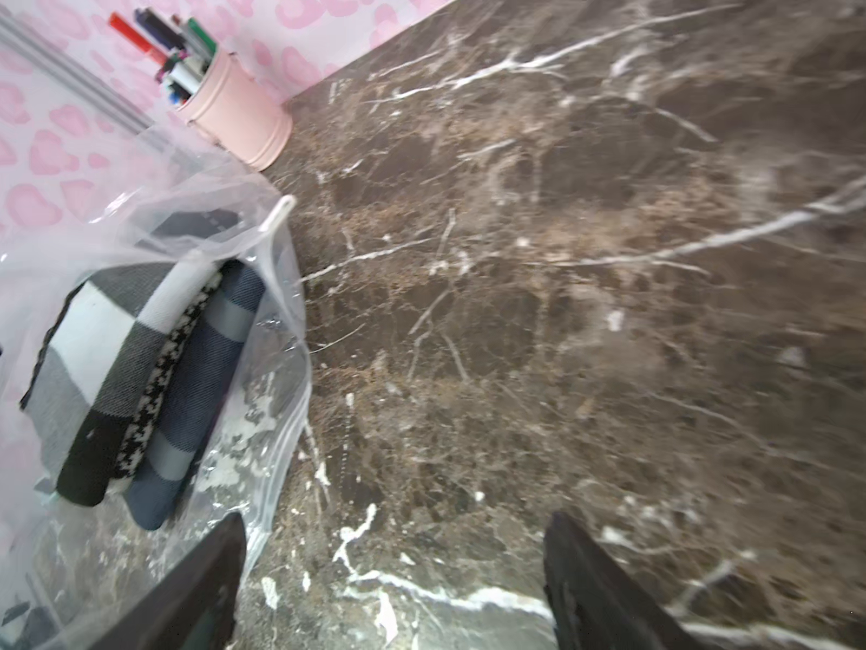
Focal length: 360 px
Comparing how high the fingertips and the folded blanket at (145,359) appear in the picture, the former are lower.
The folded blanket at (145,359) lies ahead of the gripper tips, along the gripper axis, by 8.3 in.
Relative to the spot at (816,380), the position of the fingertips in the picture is lower.
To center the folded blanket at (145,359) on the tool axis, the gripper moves 8.6 in left and 3.2 in down.
